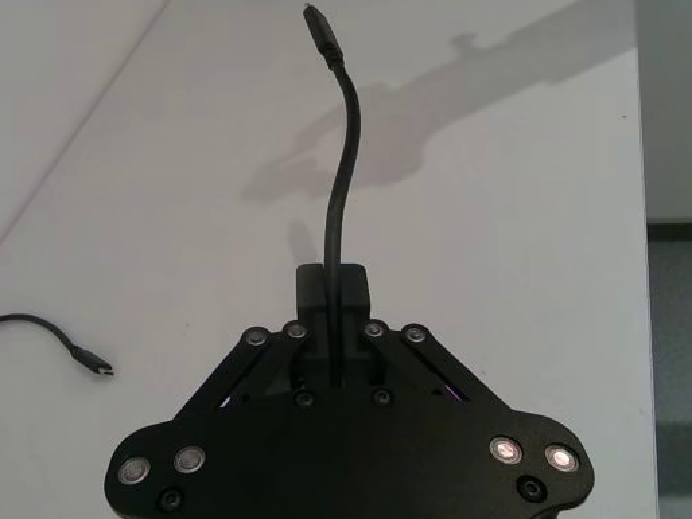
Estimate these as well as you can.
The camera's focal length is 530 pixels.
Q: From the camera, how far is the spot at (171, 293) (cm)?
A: About 34.0 centimeters.
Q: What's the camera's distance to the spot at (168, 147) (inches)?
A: About 17.3 inches.
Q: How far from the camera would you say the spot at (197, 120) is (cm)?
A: About 45.0 centimeters.
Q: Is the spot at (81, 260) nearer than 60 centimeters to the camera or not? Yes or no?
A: Yes.
